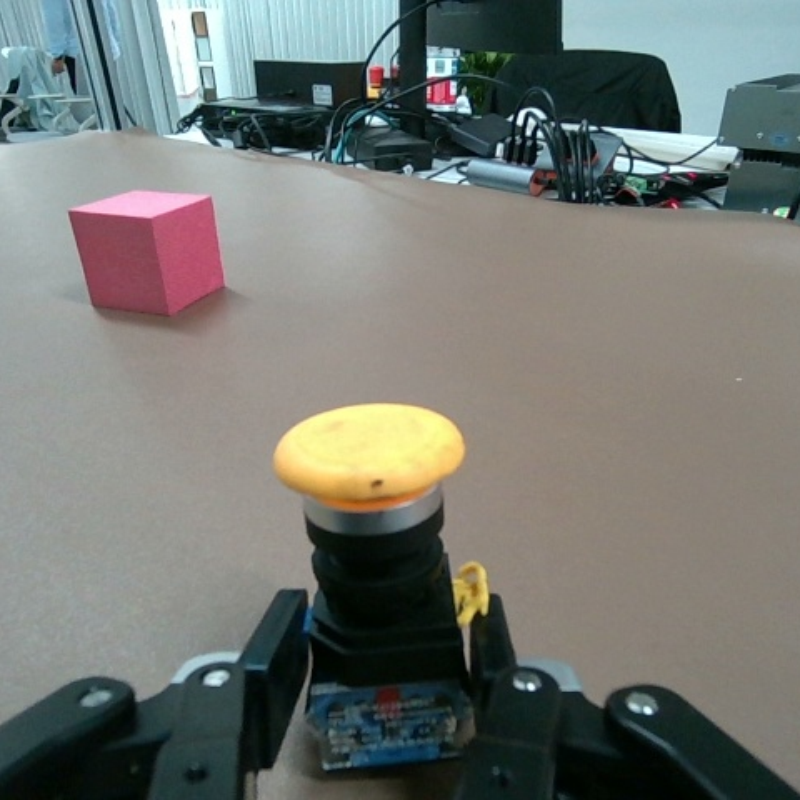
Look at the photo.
Which way is the button at pixel column 369, row 460 from the hand, and how far along each of the hand's axes? Use a full sentence.

Seen from the gripper's frame, the fingertips reach the button at pixel column 369, row 460 by moving 0.1 cm left, 5.6 cm up and 3.7 cm back.

